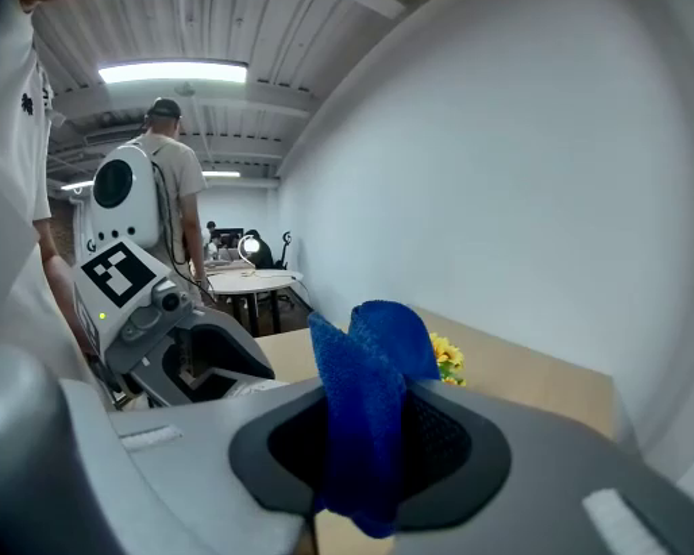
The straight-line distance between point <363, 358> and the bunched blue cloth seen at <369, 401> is 1.9 cm.
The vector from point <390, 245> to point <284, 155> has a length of 323.7 cm.
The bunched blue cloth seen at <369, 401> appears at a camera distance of 8.1 cm.
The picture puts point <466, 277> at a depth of 80.1 cm.
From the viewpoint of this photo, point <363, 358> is 8.9 cm away.
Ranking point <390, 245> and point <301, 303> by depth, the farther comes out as point <301, 303>.
